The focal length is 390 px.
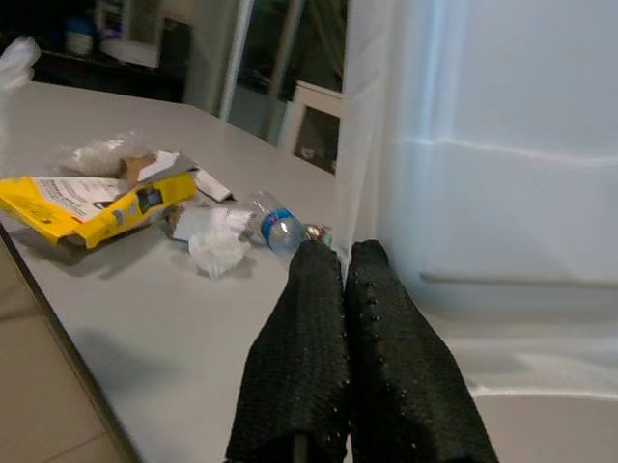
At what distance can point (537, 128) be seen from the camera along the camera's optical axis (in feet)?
0.34

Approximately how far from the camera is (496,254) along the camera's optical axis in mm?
97

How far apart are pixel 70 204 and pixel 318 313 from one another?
1.337 feet

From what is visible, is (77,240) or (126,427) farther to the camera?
(77,240)

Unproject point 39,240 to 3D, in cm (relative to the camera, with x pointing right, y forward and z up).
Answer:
(-25.6, 36.8, -1.4)

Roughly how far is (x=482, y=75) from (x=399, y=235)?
4.7cm

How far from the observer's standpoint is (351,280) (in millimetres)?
78

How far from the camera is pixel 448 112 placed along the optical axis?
9.7 cm

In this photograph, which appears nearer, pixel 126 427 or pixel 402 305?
pixel 402 305

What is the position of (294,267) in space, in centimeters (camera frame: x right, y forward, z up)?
(-0.3, 8.0, -0.9)

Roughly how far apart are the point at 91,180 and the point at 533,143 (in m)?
0.46

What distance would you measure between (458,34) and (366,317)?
0.07m

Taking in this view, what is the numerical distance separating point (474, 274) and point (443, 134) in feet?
0.12

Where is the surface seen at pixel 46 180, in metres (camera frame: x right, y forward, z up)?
(-0.269, 0.398, 0.046)

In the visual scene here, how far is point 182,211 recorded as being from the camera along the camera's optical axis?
1.514 feet

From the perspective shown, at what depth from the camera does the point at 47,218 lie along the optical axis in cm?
34.7

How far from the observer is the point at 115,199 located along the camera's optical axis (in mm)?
435

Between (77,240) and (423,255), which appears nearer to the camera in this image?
(423,255)

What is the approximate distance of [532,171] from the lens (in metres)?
0.10

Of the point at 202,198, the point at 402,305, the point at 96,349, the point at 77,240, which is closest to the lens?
the point at 402,305

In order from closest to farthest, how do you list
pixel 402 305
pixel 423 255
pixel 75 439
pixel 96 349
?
pixel 402 305 → pixel 423 255 → pixel 75 439 → pixel 96 349

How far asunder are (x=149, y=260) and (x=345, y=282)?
356 mm

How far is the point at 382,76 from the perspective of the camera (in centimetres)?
9.4
